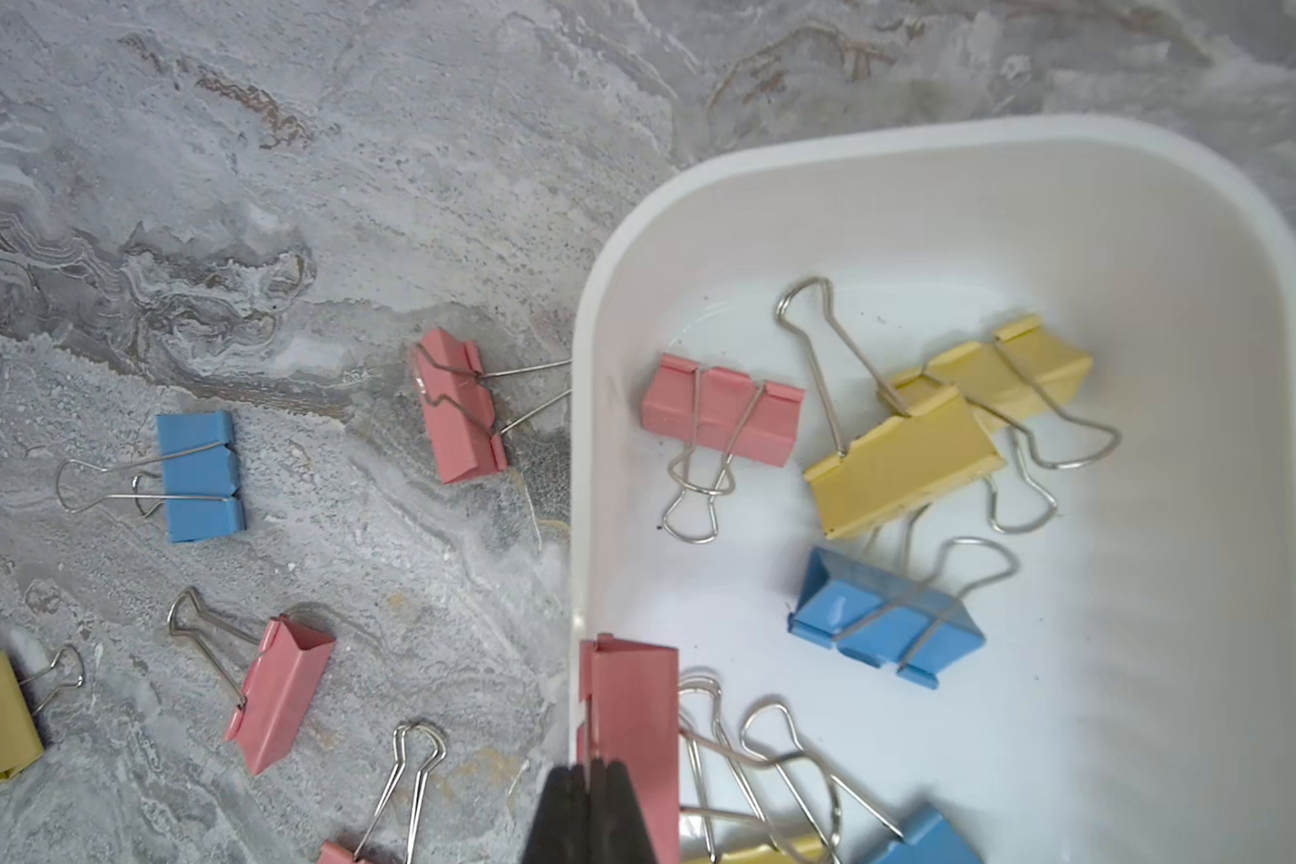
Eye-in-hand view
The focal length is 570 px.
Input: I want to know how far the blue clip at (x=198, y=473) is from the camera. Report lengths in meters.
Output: Around 0.238 meters.
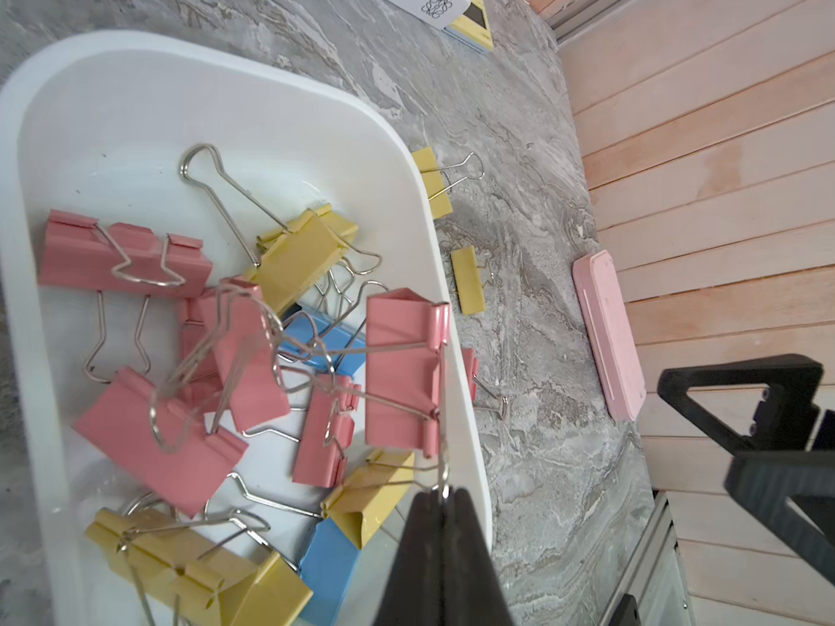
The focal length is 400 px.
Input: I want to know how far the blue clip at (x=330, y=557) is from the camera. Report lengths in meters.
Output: Around 0.192 meters.
